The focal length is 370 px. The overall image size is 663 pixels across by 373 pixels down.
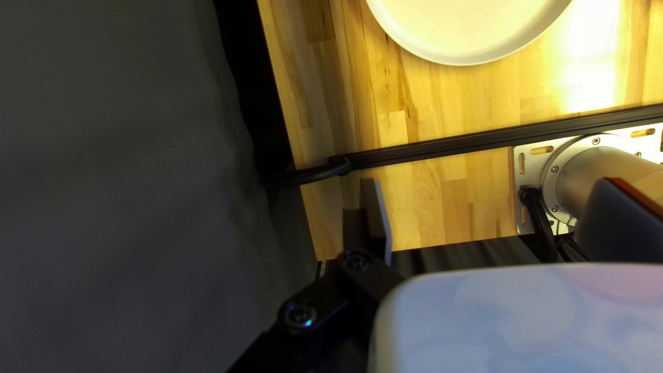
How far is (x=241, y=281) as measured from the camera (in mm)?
509

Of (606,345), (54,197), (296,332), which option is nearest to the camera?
(606,345)

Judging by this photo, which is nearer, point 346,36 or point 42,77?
point 42,77

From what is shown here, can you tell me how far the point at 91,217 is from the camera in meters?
0.29

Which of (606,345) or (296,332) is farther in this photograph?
(296,332)

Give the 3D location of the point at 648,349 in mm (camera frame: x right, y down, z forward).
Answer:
(54, 26, 62)

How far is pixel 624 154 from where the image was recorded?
0.39 meters

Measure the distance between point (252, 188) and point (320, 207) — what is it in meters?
0.13

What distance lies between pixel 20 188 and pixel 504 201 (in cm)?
50.7

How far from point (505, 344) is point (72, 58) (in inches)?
13.96

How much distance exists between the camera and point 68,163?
278 millimetres

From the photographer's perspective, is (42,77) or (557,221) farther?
(557,221)

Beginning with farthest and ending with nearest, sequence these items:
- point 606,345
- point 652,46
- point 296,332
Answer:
point 652,46 → point 296,332 → point 606,345

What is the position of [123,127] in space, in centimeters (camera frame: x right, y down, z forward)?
(-18.9, -6.1, 33.7)

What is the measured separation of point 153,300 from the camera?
0.34 metres

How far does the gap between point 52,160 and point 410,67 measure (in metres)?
0.37

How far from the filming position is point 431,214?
512 mm

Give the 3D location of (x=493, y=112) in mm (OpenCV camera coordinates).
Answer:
(203, -101, 459)

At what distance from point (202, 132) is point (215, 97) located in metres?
0.07

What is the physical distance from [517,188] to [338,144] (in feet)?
0.79

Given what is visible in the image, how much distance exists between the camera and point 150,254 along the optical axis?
1.146 ft

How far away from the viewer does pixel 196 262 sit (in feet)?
1.37

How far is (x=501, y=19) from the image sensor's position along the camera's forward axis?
42.0cm
